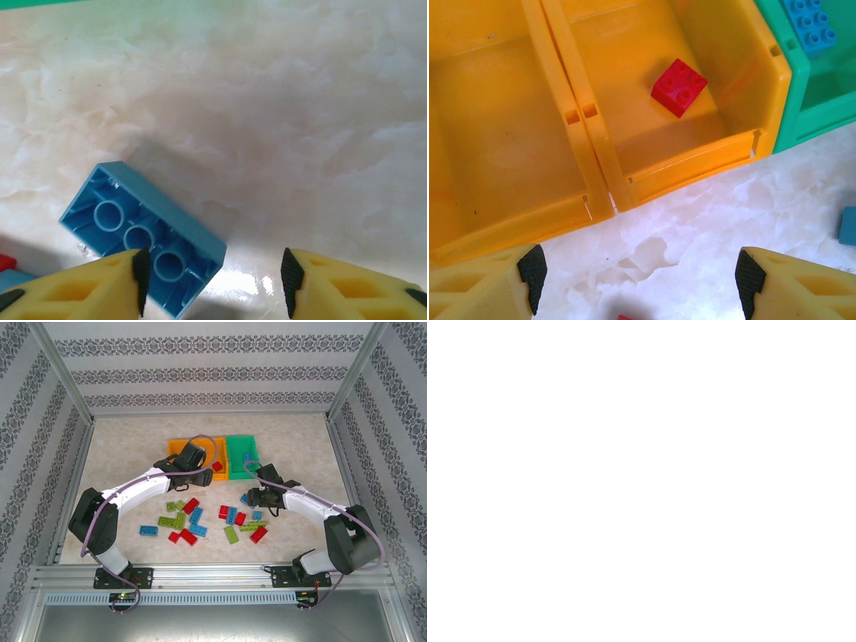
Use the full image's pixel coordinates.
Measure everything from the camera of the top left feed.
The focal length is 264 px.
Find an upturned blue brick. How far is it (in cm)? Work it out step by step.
Location: (133, 230)
Edge pixels: (83, 185), (205, 286)
Apparent size = sqrt((205 - 83)^2 + (286 - 185)^2) = 158 px
Real size ≈ 6.4 cm
Distance from the camera = focal length * real size / apparent size = 264 * 6.4 / 158 = 10.7 cm
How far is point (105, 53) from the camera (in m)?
0.13
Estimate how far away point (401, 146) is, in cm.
11.0
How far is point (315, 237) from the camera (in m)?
0.12
